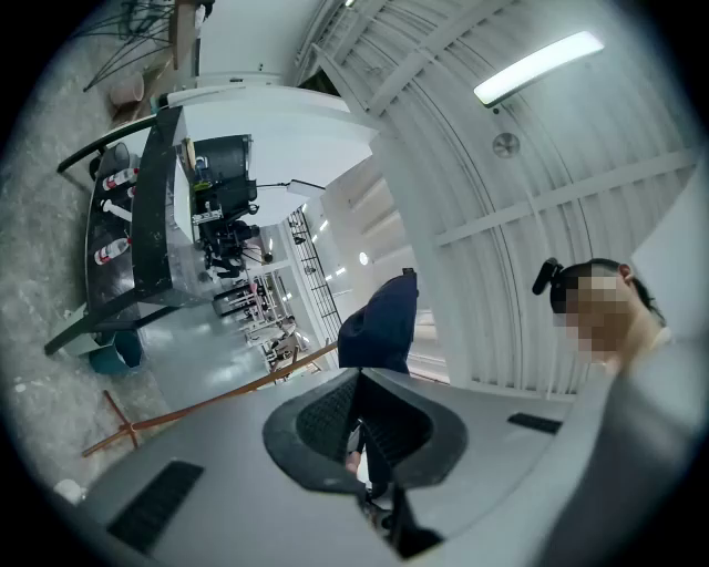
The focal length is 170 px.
Between the point at (x=284, y=265) and the point at (x=431, y=337), how far is it (m)? Round it.
Answer:
approx 6.3 meters
Would you say the point at (x=345, y=220) or the point at (x=268, y=217) is farther from the camera?
Answer:
The point at (x=345, y=220) is further away.
The point at (x=284, y=265) or the point at (x=431, y=337): which one is farther away from the camera?
Answer:
The farther one is the point at (x=284, y=265).
What's the depth of the point at (x=383, y=187) in this frame (m)? Round it.
Answer:
I'd say 5.9 meters.
camera to the point at (x=314, y=145) distance pls
(in m) Round it.
Answer:
1.8 meters from the camera.
Straight-line distance, the point at (x=314, y=145) to the point at (x=268, y=217) (m)? Round it.
Answer:
Roughly 3.1 meters in a straight line.
